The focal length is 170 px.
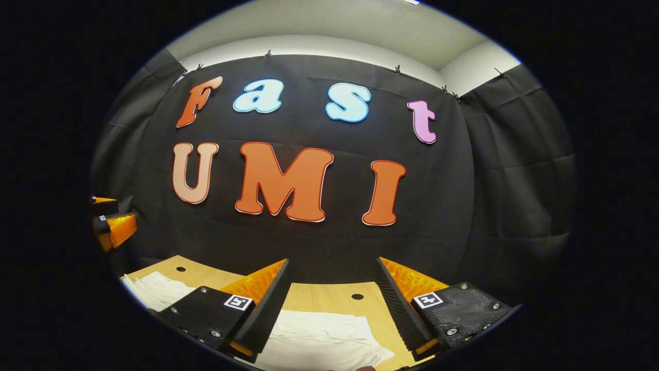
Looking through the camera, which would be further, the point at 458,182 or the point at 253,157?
the point at 458,182

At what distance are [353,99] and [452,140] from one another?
0.678 m

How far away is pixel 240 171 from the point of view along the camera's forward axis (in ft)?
1.991

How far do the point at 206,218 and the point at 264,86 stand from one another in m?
0.762

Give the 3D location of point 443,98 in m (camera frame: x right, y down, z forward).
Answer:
(0.834, -0.765, 0.826)

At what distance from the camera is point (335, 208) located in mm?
673

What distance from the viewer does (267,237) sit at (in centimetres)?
63.9

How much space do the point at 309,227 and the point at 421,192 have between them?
0.575 metres

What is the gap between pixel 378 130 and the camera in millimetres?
699

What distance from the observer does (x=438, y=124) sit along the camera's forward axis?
0.783 meters

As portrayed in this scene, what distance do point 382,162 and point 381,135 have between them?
15.3 cm

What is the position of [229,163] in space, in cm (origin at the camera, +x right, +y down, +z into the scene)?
(-42.1, -12.4, 59.1)

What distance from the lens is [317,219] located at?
66.2cm

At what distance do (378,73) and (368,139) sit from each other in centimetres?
57.7

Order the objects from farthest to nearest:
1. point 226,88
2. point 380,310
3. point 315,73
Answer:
point 315,73
point 226,88
point 380,310

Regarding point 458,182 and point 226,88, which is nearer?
point 226,88

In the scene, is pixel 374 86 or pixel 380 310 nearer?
pixel 380 310

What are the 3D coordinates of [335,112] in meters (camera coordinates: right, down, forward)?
(0.024, -0.398, 0.678)

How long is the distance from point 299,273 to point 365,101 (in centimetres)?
100.8

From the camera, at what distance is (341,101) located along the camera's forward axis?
69.0 centimetres

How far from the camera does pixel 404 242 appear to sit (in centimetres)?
74.5

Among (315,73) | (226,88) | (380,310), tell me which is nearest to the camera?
(380,310)

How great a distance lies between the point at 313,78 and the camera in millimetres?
679
